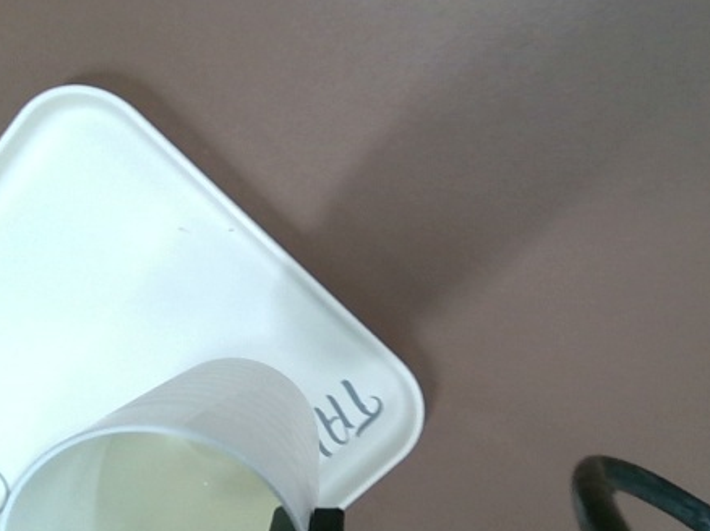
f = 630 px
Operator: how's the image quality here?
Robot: a bit soft and grainy
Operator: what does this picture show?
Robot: a white cup with pale liquid in it in front of a white tray with grey lettering, on a brown surface with a dark curved cable-like thing off to the side.
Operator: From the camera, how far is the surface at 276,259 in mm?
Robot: 276 mm from the camera.
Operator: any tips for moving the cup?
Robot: keep it upright and steady
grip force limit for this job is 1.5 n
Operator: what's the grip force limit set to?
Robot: 1.5 n
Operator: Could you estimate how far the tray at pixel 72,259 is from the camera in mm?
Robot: Somewhere near 279 mm.
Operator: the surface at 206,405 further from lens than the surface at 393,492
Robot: No
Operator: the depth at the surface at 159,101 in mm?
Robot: Looks like 267 mm.
